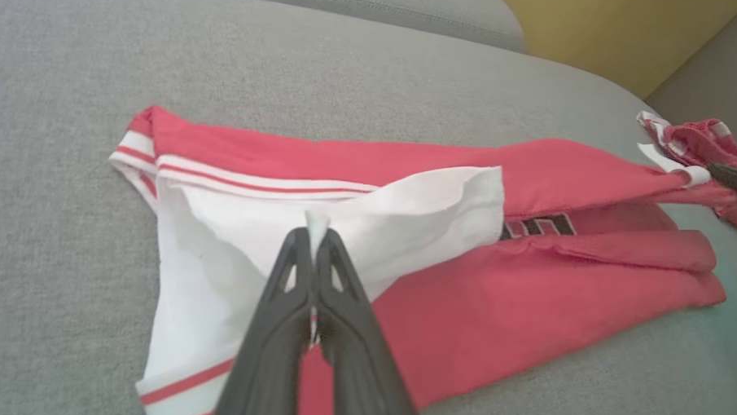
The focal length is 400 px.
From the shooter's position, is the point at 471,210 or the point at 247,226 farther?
the point at 471,210

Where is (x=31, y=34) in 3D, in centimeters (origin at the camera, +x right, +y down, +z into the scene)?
(-21.0, -10.9, 21.6)

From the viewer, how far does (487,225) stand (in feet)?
0.621

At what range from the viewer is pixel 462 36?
0.687 meters

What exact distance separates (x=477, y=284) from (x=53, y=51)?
0.285 metres

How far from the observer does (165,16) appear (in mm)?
282

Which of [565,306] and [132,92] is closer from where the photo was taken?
[132,92]

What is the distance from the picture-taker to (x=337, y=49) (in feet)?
1.130

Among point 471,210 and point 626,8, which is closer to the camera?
point 471,210

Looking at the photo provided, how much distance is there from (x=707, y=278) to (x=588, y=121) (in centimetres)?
19.6

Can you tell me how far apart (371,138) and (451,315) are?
130 mm

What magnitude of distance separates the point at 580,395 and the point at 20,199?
1.002 feet

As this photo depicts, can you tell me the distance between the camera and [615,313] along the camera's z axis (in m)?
0.263

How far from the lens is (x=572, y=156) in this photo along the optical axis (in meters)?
0.307

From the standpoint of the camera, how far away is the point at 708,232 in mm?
425

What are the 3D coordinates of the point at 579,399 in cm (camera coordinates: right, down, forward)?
(11.7, 10.7, 23.5)

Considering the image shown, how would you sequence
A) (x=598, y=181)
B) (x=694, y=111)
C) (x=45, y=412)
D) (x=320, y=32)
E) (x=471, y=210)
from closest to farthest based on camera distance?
1. (x=45, y=412)
2. (x=471, y=210)
3. (x=598, y=181)
4. (x=320, y=32)
5. (x=694, y=111)

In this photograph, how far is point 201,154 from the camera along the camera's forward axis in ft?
0.606

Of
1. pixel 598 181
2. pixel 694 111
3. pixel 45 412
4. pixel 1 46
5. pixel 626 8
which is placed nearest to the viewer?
pixel 45 412

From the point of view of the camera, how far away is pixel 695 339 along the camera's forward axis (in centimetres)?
31.7

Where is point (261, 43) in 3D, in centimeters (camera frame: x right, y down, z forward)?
(-8.5, -12.9, 30.4)

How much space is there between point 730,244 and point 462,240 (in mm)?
409

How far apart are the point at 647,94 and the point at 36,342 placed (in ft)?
3.570
